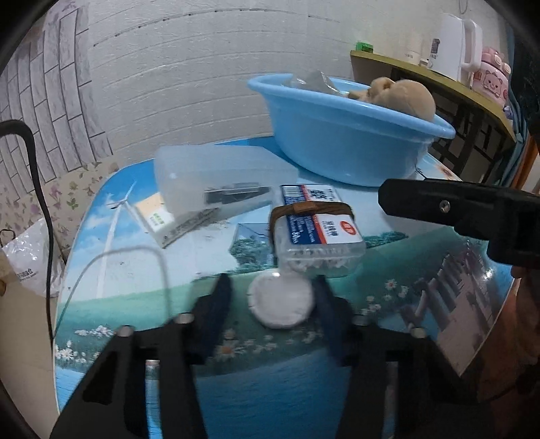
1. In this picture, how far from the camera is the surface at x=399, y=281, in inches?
It's 5.1 in away.
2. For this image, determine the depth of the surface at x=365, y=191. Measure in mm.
It's roughly 204 mm from the lens.
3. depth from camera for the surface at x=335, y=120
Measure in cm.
14.0 cm, roughly.
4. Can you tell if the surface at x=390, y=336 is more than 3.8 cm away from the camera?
yep
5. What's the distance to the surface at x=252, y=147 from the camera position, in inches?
Roughly 7.5 in.
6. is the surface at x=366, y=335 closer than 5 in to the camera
yep
